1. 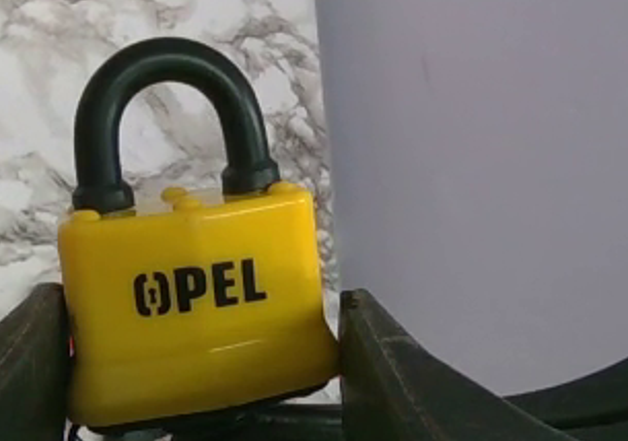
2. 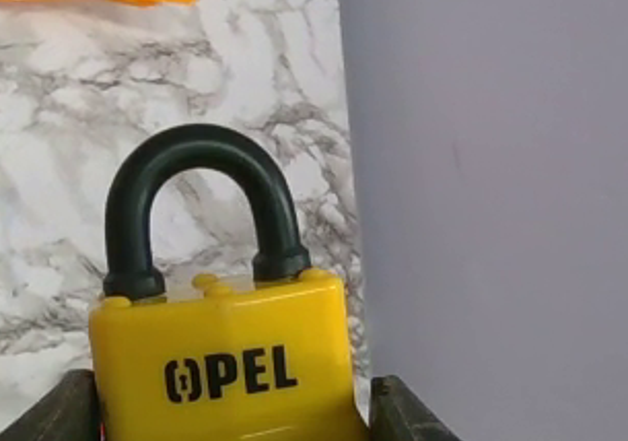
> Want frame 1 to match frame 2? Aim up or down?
up
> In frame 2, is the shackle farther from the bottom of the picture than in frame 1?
no
